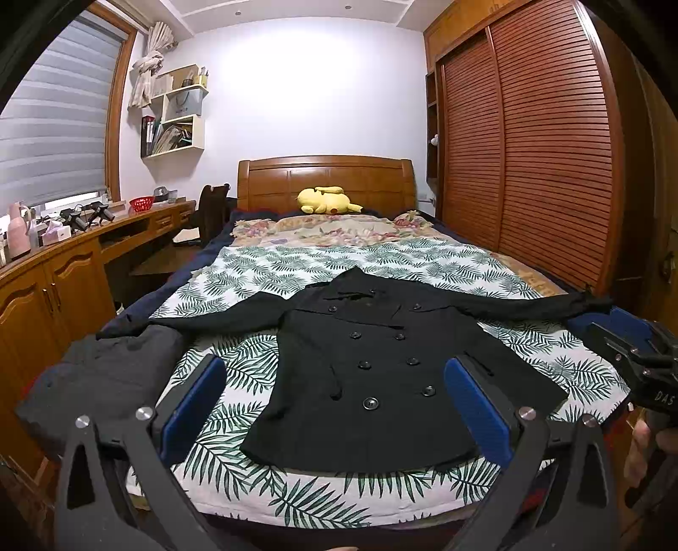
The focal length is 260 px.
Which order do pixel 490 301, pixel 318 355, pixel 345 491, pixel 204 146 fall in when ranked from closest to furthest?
pixel 345 491 → pixel 318 355 → pixel 490 301 → pixel 204 146

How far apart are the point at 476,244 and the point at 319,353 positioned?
4.303 feet

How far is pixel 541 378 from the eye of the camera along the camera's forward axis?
335mm

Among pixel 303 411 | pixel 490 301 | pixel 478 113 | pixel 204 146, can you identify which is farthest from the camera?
pixel 204 146

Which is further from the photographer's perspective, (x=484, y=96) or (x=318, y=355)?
(x=484, y=96)

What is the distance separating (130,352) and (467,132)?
74.53 inches

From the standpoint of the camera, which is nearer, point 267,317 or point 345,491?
point 345,491

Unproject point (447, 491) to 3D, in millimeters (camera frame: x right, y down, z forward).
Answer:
(128, 243, 206)

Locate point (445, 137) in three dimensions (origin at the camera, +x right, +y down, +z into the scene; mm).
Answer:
(801, -1059, 1580)

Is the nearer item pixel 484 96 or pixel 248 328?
pixel 248 328

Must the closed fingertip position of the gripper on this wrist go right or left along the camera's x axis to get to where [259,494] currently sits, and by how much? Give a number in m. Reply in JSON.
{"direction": "left", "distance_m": 0.084}

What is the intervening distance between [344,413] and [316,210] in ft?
5.316

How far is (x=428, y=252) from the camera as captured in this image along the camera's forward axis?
1094 millimetres

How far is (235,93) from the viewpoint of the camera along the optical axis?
1.667 metres

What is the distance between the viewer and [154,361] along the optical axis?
1.180 feet

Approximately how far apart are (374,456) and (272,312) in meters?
0.393

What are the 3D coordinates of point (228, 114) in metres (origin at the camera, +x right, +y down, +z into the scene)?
(-0.921, -1.423, 1.737)

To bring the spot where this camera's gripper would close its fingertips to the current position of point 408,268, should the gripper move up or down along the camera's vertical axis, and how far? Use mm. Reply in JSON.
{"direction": "up", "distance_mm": 82}

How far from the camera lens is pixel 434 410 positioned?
0.327 m

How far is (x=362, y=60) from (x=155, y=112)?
1871 mm

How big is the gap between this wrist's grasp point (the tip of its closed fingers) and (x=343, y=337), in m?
0.411

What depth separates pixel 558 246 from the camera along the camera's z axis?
76.1 cm

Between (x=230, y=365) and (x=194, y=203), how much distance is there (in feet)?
6.554

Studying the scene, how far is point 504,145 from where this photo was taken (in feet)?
3.231

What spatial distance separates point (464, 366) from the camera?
0.095m

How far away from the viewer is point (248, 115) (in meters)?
1.770

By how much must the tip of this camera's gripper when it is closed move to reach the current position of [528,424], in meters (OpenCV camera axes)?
(0.062, 0.011, -0.074)
